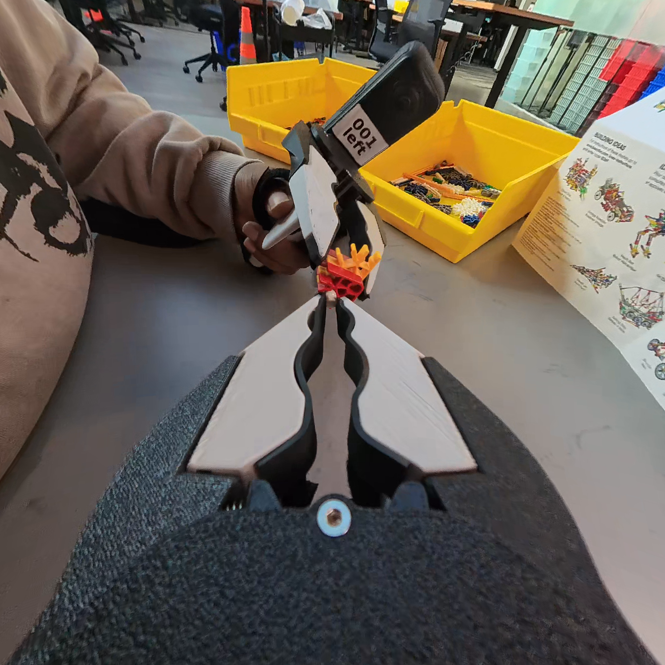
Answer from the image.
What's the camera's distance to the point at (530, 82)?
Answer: 168 in
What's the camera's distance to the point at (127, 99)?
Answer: 11 in
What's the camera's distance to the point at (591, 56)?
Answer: 144 in
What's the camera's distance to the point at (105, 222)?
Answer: 12 in
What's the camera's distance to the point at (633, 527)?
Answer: 7 in
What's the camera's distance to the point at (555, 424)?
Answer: 9 in
